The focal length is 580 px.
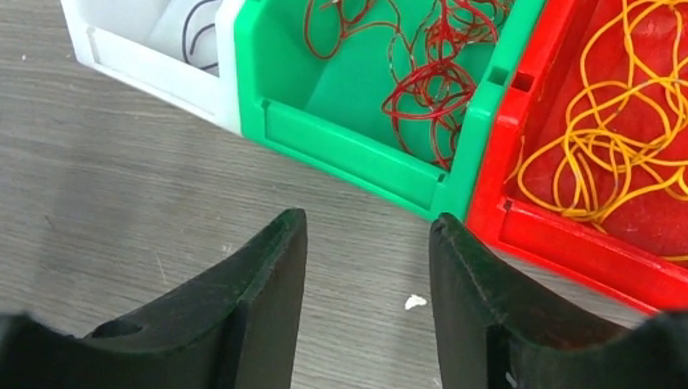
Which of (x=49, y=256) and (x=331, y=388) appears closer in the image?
(x=331, y=388)

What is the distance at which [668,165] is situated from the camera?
0.249 metres

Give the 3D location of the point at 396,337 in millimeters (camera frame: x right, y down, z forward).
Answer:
(26, 69, 281)

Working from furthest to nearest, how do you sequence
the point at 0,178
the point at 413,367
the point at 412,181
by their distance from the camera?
the point at 0,178, the point at 413,367, the point at 412,181

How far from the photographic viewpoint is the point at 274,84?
27.7 centimetres

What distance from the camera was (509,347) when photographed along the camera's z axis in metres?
0.064

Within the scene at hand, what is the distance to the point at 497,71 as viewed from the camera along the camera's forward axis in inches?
8.34

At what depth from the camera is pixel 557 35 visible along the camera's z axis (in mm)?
205

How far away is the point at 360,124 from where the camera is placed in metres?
0.302

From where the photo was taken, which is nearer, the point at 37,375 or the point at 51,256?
the point at 37,375

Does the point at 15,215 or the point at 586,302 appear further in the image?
the point at 15,215

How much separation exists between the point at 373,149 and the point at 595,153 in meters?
0.102

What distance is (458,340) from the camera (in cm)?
9.5

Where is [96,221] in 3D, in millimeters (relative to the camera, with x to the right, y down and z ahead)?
(-145, 15, 346)

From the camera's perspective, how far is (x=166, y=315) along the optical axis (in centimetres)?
8.4

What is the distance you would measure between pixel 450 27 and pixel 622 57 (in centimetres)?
8.4

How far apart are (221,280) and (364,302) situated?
195 mm

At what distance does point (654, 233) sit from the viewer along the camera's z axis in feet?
0.815

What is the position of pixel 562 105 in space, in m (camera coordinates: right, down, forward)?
(0.105, -0.043, 0.267)

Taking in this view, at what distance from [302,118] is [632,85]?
15.6 centimetres

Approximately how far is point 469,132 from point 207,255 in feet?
0.555

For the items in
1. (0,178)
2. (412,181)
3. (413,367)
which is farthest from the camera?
(0,178)

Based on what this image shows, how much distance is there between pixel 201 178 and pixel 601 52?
222 mm
